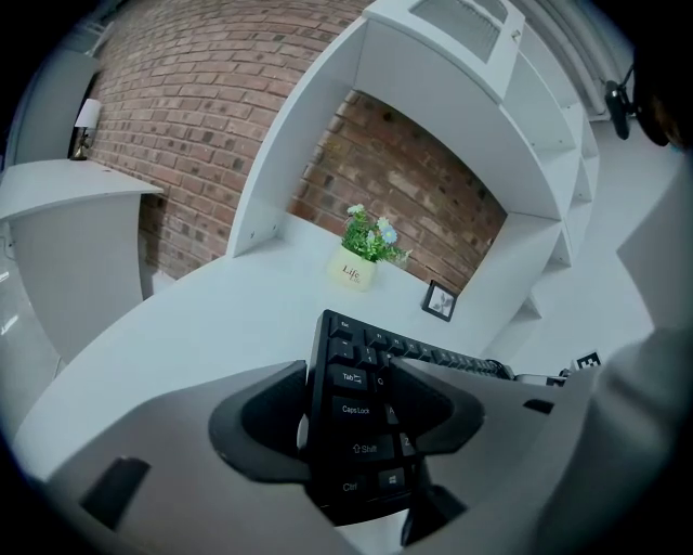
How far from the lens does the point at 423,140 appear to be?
0.424 metres

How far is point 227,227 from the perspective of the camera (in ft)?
1.614

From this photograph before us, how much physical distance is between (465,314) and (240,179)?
91.9 cm

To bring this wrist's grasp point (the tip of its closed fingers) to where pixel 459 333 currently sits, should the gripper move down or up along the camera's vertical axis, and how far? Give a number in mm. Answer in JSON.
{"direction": "down", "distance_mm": 149}

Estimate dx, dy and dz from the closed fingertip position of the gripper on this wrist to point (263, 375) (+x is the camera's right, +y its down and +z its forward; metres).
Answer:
(-0.046, -0.009, -0.046)

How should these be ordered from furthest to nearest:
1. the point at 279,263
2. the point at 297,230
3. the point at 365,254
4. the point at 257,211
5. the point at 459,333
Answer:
the point at 459,333, the point at 297,230, the point at 365,254, the point at 279,263, the point at 257,211

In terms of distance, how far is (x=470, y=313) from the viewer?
0.503 m

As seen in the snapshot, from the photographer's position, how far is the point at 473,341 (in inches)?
17.58

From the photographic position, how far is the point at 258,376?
0.205 ft

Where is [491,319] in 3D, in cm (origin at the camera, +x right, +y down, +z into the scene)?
(46.7, 13.3, 42.0)

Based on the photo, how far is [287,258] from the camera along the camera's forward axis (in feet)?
1.199

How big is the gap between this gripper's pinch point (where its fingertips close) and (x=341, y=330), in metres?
0.022

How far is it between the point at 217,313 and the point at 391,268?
478mm

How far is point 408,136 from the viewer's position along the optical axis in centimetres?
41.8

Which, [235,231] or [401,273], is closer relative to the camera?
[235,231]

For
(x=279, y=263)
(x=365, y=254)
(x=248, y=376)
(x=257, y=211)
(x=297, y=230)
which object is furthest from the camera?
(x=297, y=230)

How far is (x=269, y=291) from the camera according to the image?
23.3 cm

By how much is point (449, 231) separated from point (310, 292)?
0.578 m

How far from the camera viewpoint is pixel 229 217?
1.572ft

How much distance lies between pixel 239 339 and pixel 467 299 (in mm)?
693

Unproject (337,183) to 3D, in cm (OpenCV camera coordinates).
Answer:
(-3.0, -30.0, 47.4)

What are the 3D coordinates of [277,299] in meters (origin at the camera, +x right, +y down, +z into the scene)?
(-0.101, 0.032, 0.227)

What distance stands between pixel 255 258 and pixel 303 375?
10.78 inches

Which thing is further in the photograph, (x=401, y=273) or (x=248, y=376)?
(x=401, y=273)

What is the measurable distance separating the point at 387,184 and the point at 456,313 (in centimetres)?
54.1

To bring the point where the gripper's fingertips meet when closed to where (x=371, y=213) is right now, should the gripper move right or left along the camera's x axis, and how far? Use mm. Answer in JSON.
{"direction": "right", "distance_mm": 76}

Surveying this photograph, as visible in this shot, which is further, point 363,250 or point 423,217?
point 423,217
